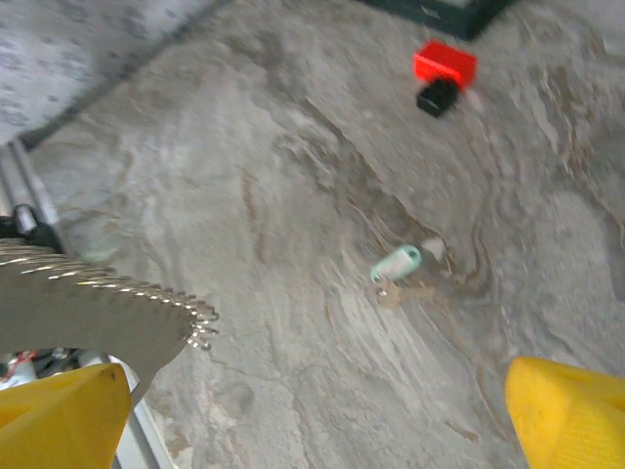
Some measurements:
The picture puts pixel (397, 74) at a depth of 45.0 cm.
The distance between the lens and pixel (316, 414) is 30.6 cm.
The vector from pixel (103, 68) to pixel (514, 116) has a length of 60.8 cm.
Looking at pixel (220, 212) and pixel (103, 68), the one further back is pixel (103, 68).
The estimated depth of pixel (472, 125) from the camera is 39.2 cm.
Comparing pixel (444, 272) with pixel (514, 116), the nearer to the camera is pixel (444, 272).
